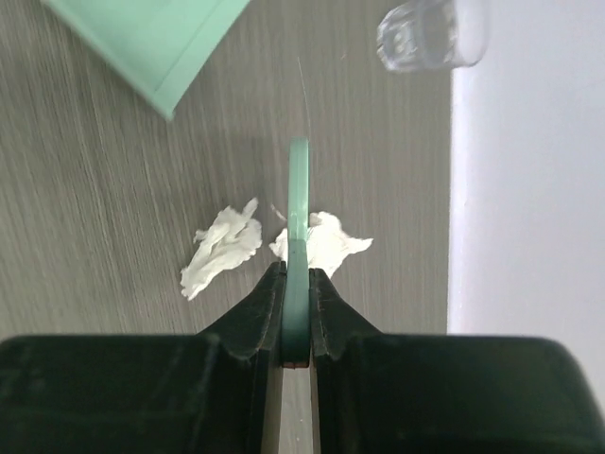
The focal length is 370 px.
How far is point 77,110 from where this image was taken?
0.230m

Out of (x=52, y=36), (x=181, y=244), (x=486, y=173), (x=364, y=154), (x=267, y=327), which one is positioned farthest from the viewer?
(x=486, y=173)

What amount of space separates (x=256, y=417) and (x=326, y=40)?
363 millimetres

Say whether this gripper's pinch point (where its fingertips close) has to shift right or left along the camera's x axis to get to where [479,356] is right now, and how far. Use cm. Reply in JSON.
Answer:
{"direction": "right", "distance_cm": 1.9}

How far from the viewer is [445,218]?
558 millimetres

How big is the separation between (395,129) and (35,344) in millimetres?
453

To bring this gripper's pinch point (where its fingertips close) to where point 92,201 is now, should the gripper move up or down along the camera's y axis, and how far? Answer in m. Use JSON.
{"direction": "up", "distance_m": 0.034}

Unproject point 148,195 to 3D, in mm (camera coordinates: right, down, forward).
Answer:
(-112, -23, 266)

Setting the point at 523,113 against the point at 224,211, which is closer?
the point at 224,211

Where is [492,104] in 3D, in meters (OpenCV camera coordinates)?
(0.270, -0.174, 0.524)

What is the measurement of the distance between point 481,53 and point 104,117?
0.363 m

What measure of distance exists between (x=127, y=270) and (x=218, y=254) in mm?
70

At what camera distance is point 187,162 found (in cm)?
28.1

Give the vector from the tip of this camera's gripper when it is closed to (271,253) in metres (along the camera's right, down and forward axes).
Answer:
(-0.027, 0.007, 0.198)

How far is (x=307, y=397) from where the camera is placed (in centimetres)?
40.8

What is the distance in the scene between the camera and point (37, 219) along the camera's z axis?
22.4 centimetres

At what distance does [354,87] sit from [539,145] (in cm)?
28.5

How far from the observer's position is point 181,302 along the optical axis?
0.294 m

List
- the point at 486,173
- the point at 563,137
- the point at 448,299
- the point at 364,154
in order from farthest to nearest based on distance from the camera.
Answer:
the point at 448,299 → the point at 486,173 → the point at 563,137 → the point at 364,154

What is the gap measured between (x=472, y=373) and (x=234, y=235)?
0.958 ft

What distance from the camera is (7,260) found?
8.54 inches

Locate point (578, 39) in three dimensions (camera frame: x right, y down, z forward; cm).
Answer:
(32.8, -22.4, 43.9)

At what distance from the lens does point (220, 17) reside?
0.870 ft

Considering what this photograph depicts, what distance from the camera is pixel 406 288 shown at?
1.684ft

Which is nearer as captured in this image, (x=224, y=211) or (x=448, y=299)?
(x=224, y=211)

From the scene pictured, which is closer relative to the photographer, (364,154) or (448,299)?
(364,154)

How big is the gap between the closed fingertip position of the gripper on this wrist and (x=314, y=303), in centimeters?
4.9
